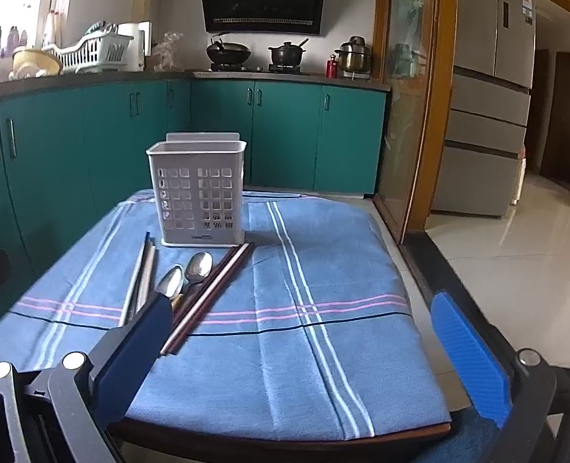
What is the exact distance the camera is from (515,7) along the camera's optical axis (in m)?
1.240

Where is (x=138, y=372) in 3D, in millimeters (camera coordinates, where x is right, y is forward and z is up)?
(-47, 84, -46)

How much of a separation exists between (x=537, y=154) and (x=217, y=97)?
4474 mm

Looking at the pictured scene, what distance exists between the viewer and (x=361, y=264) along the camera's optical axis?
479 millimetres

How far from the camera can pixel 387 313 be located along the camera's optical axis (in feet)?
1.227

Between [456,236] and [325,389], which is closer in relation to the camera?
[325,389]

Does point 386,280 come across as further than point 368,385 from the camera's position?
Yes

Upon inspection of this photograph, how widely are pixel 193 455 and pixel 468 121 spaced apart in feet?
6.950

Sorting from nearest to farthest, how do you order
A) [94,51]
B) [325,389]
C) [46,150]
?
[325,389], [46,150], [94,51]

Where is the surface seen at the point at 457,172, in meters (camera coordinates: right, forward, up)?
(1.140, 1.818, 0.378)

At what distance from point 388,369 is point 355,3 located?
2.579m

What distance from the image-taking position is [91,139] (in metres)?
0.918

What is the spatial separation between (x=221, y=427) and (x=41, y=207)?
85.4cm

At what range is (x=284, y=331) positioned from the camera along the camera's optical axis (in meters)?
0.344

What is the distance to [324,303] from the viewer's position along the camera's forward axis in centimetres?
39.1

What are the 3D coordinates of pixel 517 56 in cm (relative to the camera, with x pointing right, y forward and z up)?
(155.8, 140.9, 115.0)

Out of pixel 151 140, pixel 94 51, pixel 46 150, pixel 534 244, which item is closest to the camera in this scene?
pixel 46 150

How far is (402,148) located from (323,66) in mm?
1079

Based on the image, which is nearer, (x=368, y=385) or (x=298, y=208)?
(x=368, y=385)

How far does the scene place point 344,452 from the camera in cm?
22.0

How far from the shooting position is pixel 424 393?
26.0cm

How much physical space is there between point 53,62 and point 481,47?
2300 millimetres

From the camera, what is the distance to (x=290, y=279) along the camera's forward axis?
43.8cm
